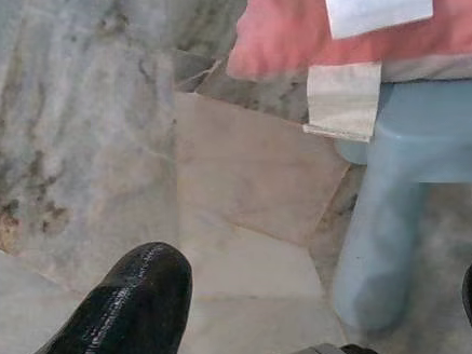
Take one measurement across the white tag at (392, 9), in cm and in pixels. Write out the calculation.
Real size ~ 5.1 cm
Edge pixels: (327, 9), (432, 9)
Apparent size = 432 - 327 = 105 px
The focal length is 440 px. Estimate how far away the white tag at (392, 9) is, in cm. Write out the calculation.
Distance from the camera = focal length * real size / apparent size = 440 * 5.1 / 105 = 21.4 cm
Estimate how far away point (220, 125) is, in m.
0.750
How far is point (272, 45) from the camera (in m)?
0.263
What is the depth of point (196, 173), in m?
0.698
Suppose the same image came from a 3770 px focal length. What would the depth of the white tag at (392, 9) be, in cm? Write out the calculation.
Distance from the camera = focal length * real size / apparent size = 3770 * 5.1 / 105 = 183.1 cm
